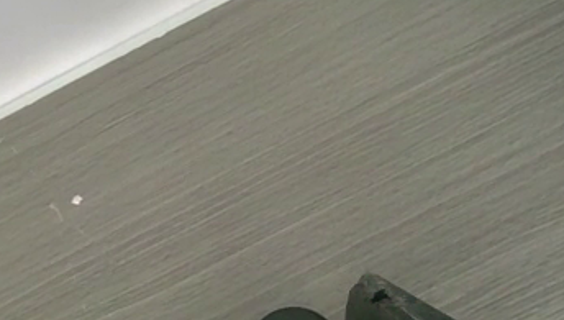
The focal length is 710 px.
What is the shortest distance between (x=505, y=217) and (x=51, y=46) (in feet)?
1.16

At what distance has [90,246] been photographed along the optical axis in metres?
0.47

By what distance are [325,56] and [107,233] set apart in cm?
19.6

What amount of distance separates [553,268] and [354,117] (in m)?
0.15

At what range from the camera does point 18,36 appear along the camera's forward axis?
53.0 cm

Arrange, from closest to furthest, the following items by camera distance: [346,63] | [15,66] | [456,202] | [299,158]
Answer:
[456,202] → [299,158] → [346,63] → [15,66]

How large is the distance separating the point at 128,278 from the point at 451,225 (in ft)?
0.66

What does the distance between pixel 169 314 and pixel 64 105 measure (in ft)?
0.65

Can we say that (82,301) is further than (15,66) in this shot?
No

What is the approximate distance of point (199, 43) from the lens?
54.4cm

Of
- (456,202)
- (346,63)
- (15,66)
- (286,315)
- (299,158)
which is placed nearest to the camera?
(286,315)

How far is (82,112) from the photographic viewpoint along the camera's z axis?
533 millimetres

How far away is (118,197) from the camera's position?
48.8 cm

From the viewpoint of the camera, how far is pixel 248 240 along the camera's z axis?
0.45 m

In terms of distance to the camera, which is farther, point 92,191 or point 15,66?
point 15,66

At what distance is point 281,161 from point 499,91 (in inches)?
5.58

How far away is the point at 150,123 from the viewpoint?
0.52 m

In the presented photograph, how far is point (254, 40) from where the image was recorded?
1.754 ft

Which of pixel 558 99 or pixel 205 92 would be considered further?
pixel 205 92

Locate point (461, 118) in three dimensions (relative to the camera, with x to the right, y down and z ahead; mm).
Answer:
(109, -25, 470)

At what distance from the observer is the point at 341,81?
1.647ft

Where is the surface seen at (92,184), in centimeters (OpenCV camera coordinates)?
(-13.6, 1.7, 49.7)

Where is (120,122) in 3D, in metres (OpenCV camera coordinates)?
(-0.121, -0.028, 0.521)
